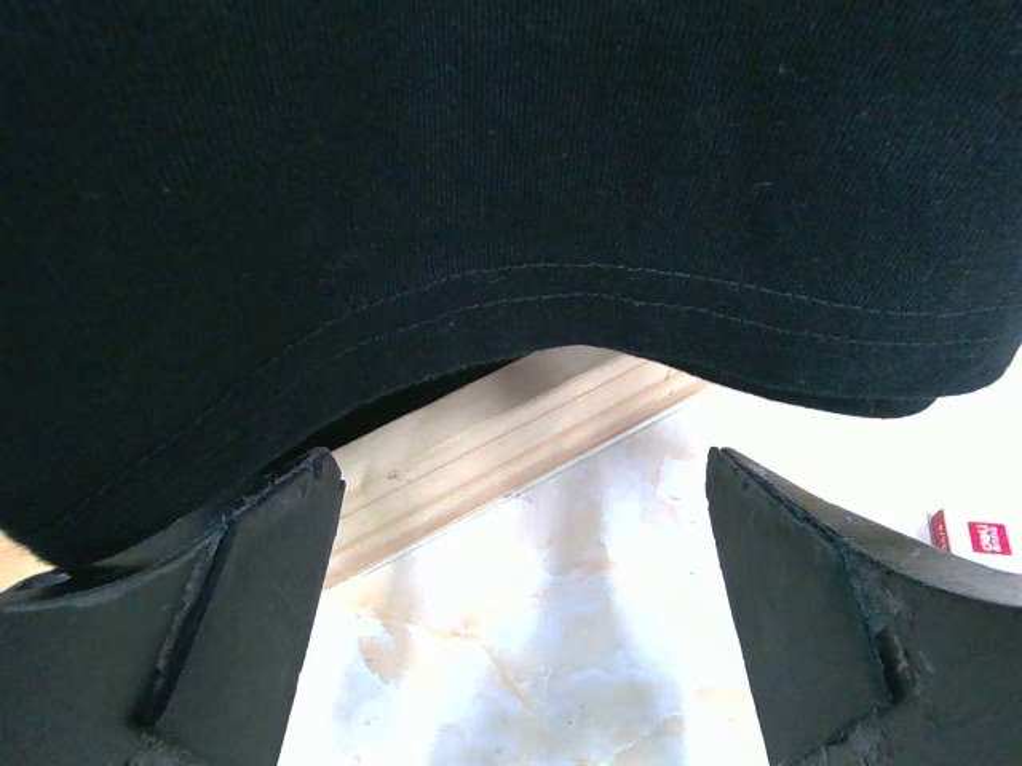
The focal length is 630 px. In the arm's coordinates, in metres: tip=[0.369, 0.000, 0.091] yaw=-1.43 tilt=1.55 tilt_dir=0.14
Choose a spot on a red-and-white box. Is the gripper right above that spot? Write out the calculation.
Red-and-white box: pixel (978, 538)
Going straight down, the gripper lands at: (554, 586)
Error right in the picture: about 0.132 m
Error up in the picture: about 0.005 m
Picture right, in the arm's axes = (cos(yaw), sin(yaw)) = (cos(-1.43), sin(-1.43)) = (0.140, -0.990)
Picture up, in the arm's axes = (-sin(yaw), cos(yaw)) = (0.990, 0.140)
Move = error right * picture right + error up * picture up = 0.132 * (0.140, -0.990) + 0.005 * (0.990, 0.140) = (0.023, -0.130) m
Target = tip + move = (0.369, 0.000) + (0.023, -0.130) = (0.392, -0.130) m
Distance to move = sqrt(0.023^2 + (-0.130)^2) = 0.132 m
Lined up (within 0.02 m)? 0.132 >= 0.02, so no
